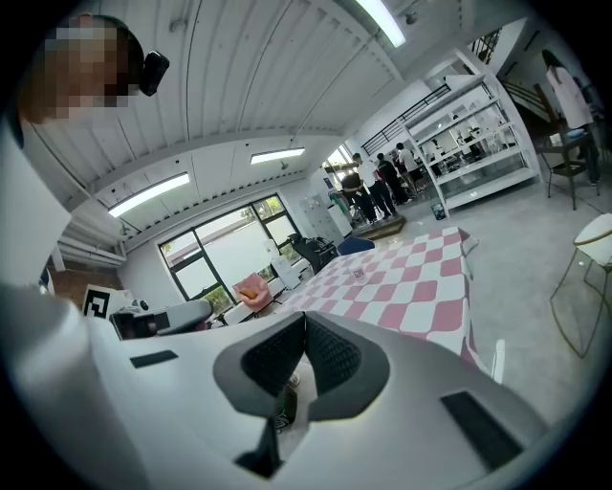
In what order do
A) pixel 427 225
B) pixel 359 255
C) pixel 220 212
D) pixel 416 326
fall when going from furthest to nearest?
pixel 220 212, pixel 427 225, pixel 359 255, pixel 416 326

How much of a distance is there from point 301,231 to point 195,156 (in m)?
3.314

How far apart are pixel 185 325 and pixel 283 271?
137.37 inches

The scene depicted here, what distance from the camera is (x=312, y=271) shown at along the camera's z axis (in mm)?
3848

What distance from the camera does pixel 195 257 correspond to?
2970 mm

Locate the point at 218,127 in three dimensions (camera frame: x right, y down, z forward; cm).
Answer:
(-119.9, -156.6, 148.7)

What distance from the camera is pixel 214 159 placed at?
2003 millimetres

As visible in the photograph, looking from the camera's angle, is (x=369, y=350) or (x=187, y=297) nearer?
(x=369, y=350)

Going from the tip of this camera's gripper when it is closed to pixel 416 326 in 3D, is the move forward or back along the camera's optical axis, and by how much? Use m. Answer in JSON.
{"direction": "forward", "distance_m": 0.143}

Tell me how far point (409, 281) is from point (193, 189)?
340.0 cm

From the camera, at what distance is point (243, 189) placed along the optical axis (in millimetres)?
3549

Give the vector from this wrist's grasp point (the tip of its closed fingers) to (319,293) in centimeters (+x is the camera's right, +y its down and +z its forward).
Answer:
(7.7, 20.6, 59.5)

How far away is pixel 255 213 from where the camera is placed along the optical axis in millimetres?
3931

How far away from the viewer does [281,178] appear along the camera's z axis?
4214 millimetres

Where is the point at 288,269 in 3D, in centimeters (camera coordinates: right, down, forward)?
(-44.7, 69.4, 358.3)

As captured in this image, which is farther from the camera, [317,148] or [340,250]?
[317,148]

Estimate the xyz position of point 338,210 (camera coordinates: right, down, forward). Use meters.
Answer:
(1.065, -1.029, 4.529)

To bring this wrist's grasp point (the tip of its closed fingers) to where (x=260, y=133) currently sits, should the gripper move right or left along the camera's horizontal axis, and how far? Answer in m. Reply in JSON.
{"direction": "left", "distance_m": 0.729}

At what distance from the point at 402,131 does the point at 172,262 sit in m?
9.863

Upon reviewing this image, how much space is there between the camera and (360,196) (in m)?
3.563

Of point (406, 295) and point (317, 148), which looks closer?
point (406, 295)

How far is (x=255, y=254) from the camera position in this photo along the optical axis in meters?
3.749

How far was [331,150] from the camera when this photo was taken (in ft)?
12.042

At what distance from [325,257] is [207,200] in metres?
3.108

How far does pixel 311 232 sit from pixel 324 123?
2733mm

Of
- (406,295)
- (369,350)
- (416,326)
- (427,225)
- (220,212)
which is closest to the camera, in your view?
(369,350)

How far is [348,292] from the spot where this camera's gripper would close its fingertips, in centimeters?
51.5
